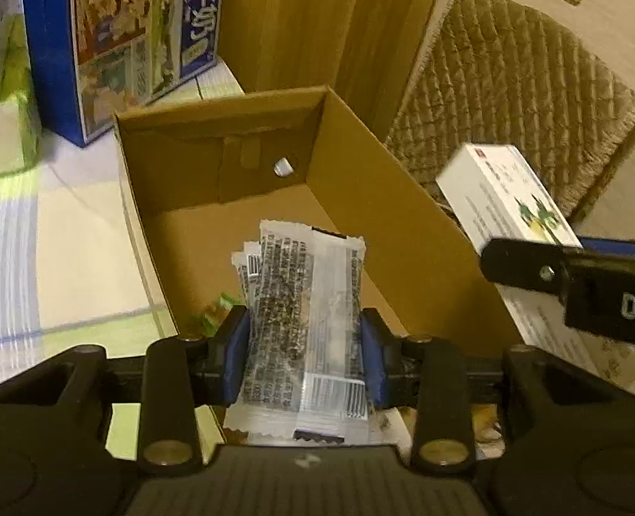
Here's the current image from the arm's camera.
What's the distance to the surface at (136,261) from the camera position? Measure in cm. about 43.1 cm
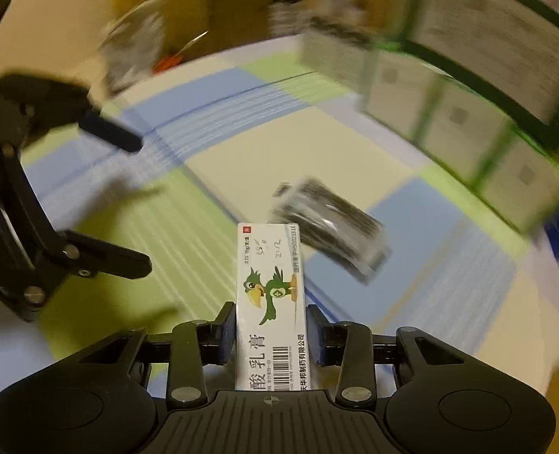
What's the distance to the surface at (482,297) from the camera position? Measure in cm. about 19.5 cm
